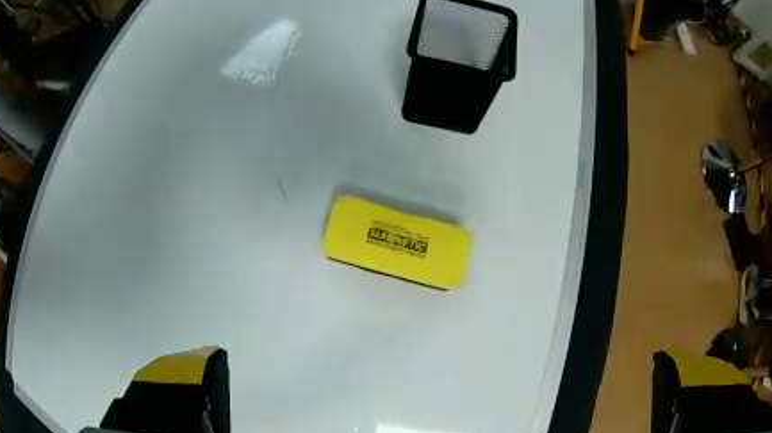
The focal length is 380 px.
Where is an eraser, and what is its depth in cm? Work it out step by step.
Pixel: (394, 241)
Edges: (327, 222), (467, 263)
Span in pixels = sqrt((467 - 327)**2 + (263 - 222)**2) = 146 px
Real span ~ 11.0 cm
Depth = focal length * real span / span in pixels = 380 * 11.0 / 146 = 28.6 cm
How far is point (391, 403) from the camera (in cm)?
26.4
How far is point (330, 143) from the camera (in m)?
0.320
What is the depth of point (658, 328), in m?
1.156
